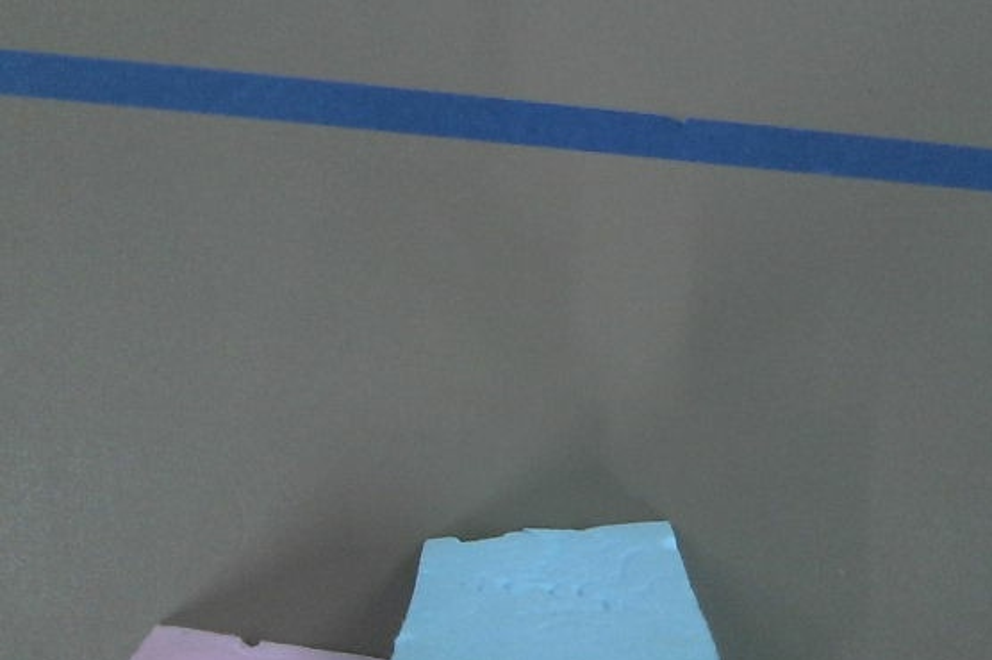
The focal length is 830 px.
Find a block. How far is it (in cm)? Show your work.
Pixel: (537, 628)
Edges: (404, 625), (705, 625)
Size in pixels = 705 - 404 = 301 px
Physical size: about 6.0 cm
Depth = focal length * physical size / size in pixels = 830 * 6.0 / 301 = 16.5 cm
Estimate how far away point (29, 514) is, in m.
0.20
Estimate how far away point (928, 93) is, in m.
0.19
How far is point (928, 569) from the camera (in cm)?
21.3
